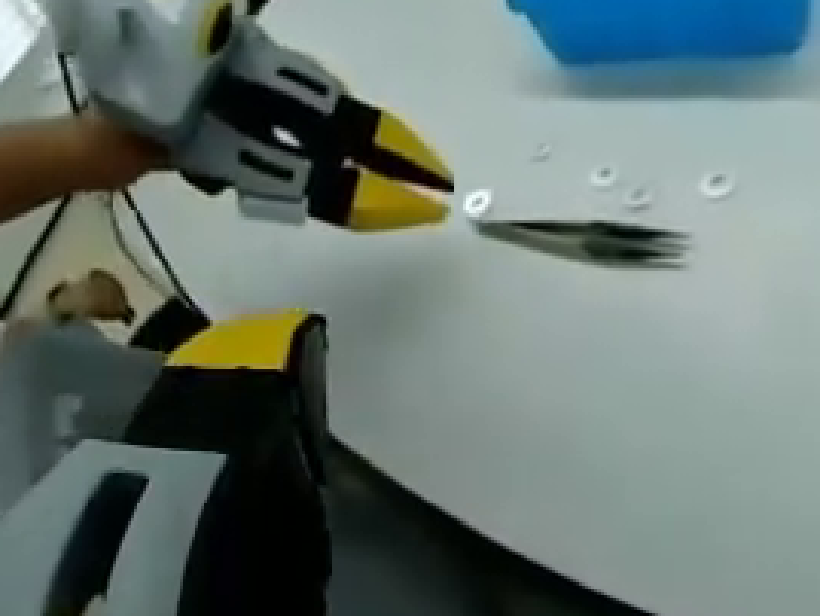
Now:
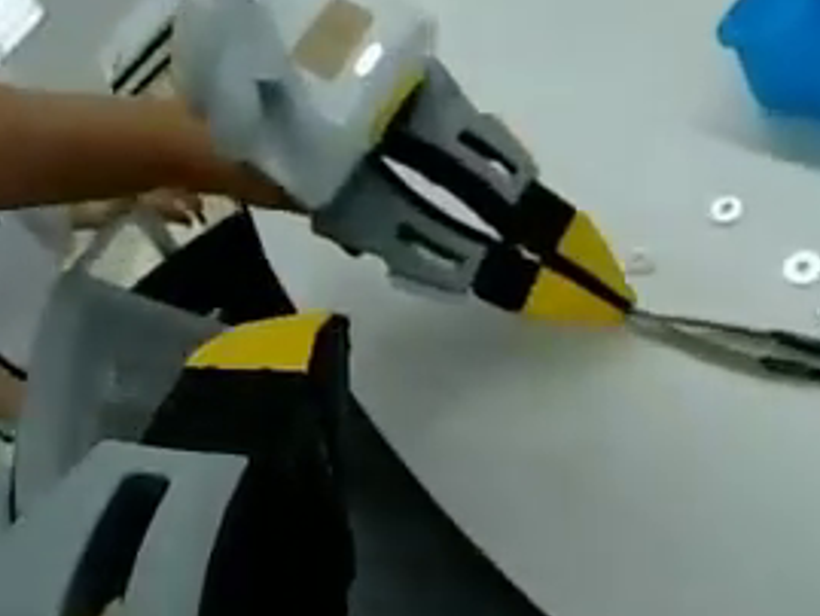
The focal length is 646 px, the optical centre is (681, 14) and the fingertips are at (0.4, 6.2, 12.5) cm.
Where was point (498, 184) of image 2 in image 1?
[313, 103]
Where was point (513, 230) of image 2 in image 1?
[333, 145]
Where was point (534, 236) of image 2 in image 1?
[351, 143]
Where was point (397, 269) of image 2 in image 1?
[243, 191]
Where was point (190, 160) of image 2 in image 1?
[70, 154]
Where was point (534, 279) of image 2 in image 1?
[356, 182]
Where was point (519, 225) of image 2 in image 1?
[336, 137]
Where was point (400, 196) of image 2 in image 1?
[237, 130]
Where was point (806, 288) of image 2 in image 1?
[609, 189]
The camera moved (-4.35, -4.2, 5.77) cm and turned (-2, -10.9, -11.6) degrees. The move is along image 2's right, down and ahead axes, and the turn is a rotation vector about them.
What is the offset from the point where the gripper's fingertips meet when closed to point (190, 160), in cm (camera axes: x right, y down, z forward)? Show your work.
In image 1: (70, 154)
Lens distortion: too large to triangulate
Estimated depth ≈ 21.2 cm
Right of the camera ≈ -21.0 cm
Down from the camera ≈ 6.2 cm
Offset = (right, down, depth) - fingertips = (-21.0, 6.2, 21.2) - (0.4, 6.2, 12.5) = (-21.4, 0.0, 8.7) cm
Between the fingers? no
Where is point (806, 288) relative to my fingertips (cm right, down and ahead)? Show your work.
In image 1: (609, 189)
Lens distortion: too large to triangulate
Estimated depth ≈ 24.6 cm
Right of the camera ≈ 5.1 cm
Down from the camera ≈ 11.3 cm
Offset = (right, down, depth) - fingertips = (5.1, 11.3, 24.6) - (0.4, 6.2, 12.5) = (4.7, 5.1, 12.1) cm
Between the fingers? no
